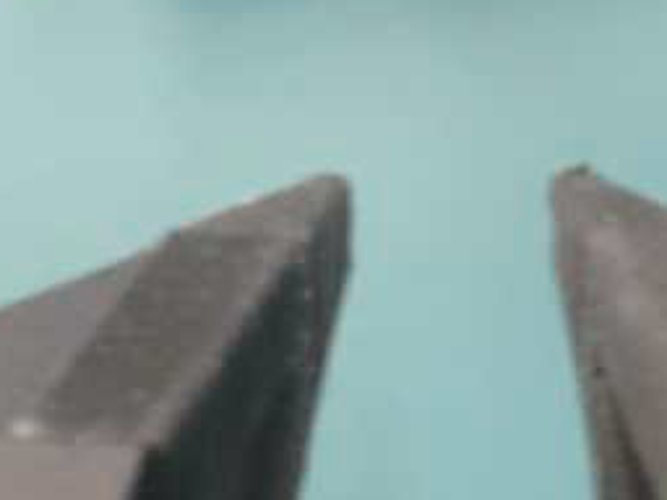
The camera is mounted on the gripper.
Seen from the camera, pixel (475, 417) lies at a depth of 31.2 cm.
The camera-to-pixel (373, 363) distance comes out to 31.6 cm.
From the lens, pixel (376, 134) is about 33.8 cm away.
